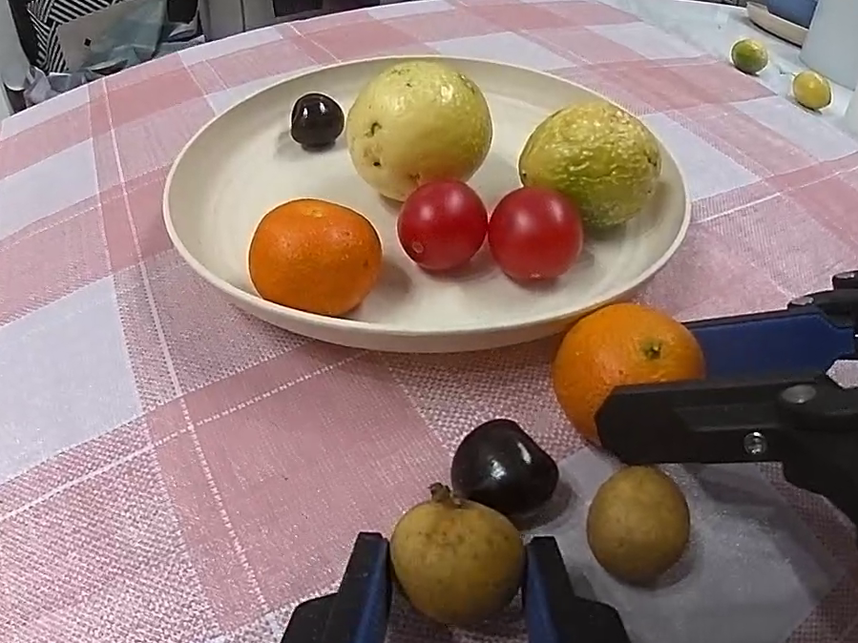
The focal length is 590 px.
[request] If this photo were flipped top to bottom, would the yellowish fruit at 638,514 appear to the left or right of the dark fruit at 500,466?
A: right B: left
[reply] A
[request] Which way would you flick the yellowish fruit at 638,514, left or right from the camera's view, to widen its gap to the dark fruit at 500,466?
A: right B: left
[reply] A
